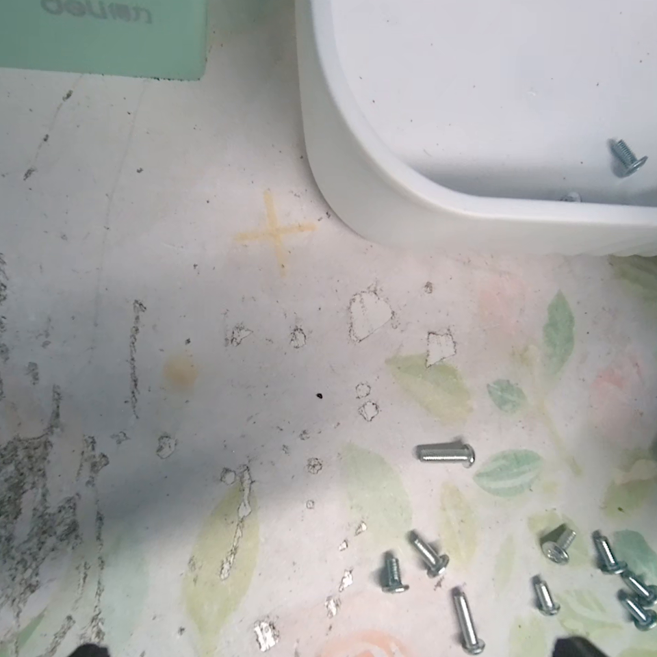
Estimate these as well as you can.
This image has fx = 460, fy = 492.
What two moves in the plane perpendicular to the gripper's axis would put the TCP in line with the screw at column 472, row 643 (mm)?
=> Right: 60 mm; down: 98 mm
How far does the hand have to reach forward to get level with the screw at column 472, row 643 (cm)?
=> 6.9 cm
